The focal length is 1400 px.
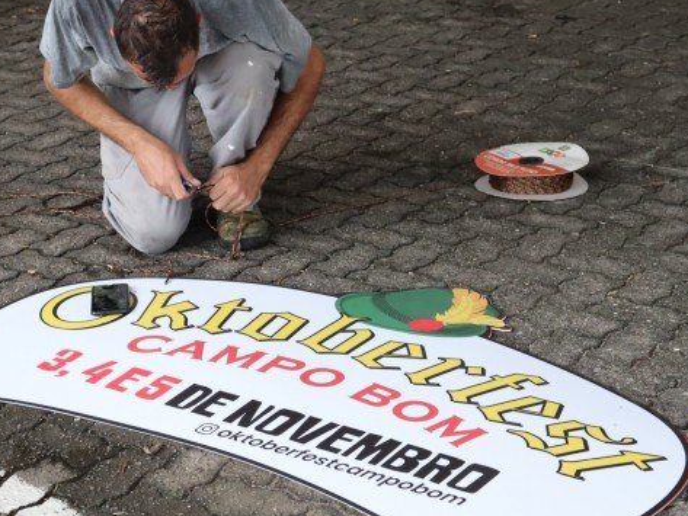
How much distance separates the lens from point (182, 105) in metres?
4.41

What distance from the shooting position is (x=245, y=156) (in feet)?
14.6

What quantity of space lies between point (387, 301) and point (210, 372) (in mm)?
642

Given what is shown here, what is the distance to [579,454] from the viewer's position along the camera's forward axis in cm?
329

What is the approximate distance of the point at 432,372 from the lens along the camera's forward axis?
3.68m

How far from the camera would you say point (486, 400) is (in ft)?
11.6

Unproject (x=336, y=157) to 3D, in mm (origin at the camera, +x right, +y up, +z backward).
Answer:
(-27, 377, -5257)

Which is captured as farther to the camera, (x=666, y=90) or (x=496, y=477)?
(x=666, y=90)

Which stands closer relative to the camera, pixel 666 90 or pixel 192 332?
pixel 192 332

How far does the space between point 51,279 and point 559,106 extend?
2.37 metres

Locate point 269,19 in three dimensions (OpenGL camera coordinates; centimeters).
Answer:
(-23, 73, -425)

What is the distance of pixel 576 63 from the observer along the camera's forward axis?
6243 millimetres

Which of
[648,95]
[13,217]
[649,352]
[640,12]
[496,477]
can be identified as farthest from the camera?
[640,12]

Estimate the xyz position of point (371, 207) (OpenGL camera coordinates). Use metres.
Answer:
(0.09, 0.17, -4.81)

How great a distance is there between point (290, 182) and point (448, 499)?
2.11 m

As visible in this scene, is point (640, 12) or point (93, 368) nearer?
point (93, 368)

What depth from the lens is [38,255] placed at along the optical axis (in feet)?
14.7

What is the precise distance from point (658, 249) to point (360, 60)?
7.60 ft

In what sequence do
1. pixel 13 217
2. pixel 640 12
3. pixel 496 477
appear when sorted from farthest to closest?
pixel 640 12
pixel 13 217
pixel 496 477

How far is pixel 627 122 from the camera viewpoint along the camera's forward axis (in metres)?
5.52

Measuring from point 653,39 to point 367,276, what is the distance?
284 cm

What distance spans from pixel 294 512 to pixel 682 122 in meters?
2.98

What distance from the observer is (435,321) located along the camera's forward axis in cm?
396
